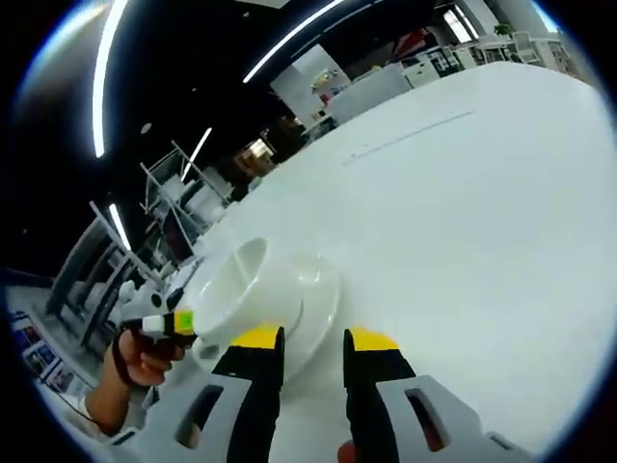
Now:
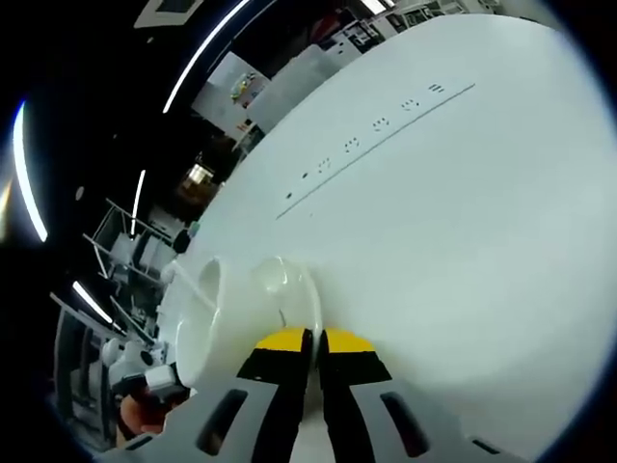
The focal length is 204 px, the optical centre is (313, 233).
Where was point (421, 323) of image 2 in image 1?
[405, 184]
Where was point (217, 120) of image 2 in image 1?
[292, 103]
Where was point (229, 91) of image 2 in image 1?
[311, 80]
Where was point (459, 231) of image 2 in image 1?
[429, 159]
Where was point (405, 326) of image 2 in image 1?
[398, 186]
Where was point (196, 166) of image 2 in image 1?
[259, 140]
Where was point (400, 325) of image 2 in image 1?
[396, 186]
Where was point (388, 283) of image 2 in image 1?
[395, 175]
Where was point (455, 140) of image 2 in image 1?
[445, 133]
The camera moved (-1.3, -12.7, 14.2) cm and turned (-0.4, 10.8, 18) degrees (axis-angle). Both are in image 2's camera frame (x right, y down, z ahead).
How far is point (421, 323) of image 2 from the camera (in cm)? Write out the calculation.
In image 1: (405, 184)
Lens distortion: too large to triangulate
Depth by eye ≈ 8.6 cm
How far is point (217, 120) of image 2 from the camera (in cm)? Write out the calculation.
In image 1: (292, 103)
Lens distortion: too large to triangulate
Depth by eye ≈ 418.0 cm
